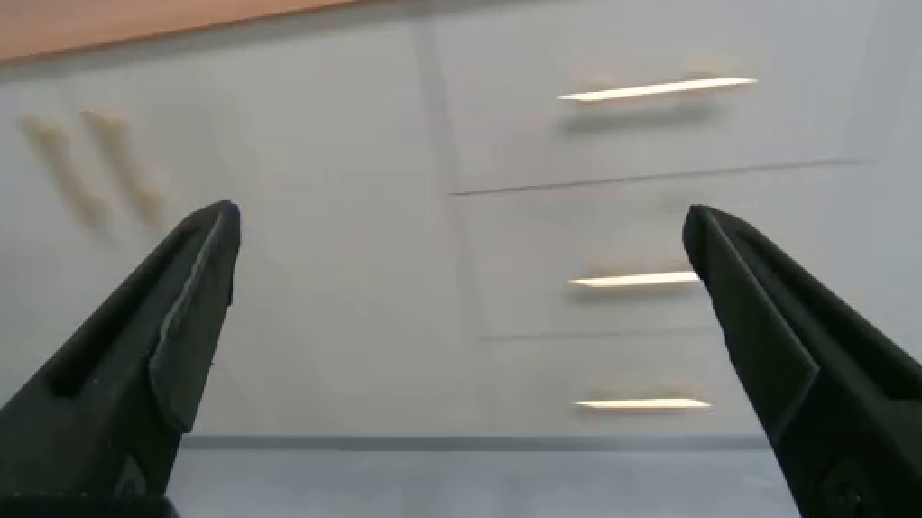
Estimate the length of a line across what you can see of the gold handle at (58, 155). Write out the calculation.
Physical span ≈ 14.6 cm
Edges: (33, 115), (100, 222)
Span in the image = √((100 - 33)² + (222 - 115)²) = 126 px
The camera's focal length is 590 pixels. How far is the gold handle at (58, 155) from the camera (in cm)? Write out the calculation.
Distance = focal length · physical span / span in the image = 590 · 14.6 / 126 = 68.4 cm
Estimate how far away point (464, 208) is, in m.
0.662
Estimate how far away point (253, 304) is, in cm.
80.1
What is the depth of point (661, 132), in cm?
58.5
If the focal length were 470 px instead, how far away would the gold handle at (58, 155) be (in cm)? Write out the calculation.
Distance = focal length · physical span / span in the image = 470 · 14.6 / 126 = 54.5 cm
